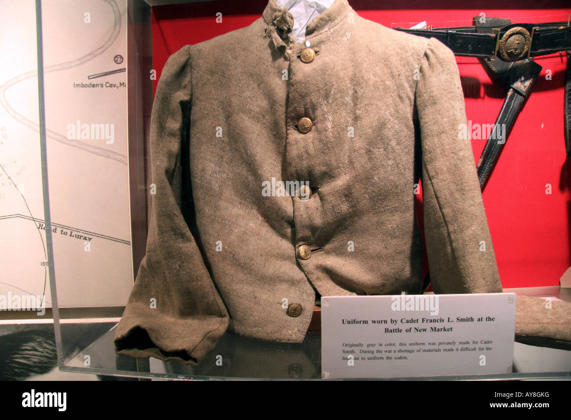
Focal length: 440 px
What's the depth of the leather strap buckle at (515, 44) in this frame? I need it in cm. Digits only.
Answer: 72.3
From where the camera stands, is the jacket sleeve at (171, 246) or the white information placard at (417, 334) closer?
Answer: white information placard
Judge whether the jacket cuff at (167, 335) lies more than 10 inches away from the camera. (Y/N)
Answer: Y
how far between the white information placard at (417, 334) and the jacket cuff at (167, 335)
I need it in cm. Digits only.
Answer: 36.9
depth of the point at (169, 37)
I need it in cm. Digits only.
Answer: 74.7
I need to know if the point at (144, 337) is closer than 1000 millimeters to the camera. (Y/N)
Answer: Y
